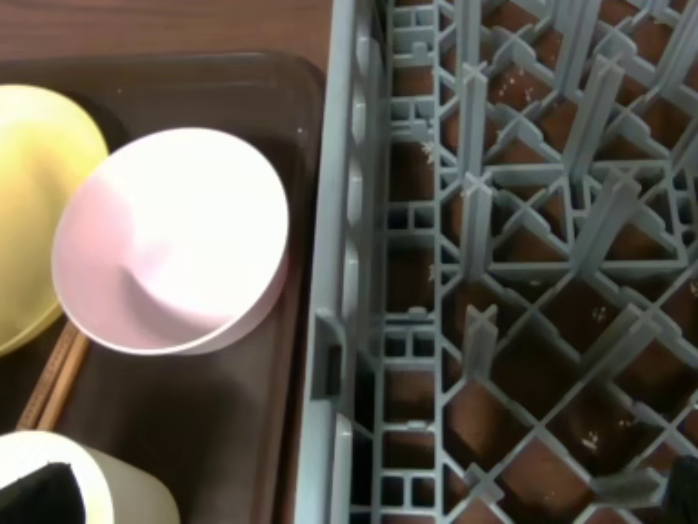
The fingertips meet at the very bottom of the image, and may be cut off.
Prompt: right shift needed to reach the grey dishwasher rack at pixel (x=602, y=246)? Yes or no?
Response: yes

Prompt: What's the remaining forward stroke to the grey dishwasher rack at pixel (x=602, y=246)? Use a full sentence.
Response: The remaining forward travel before the fingers are even with the grey dishwasher rack at pixel (x=602, y=246) is 0.172 meters.

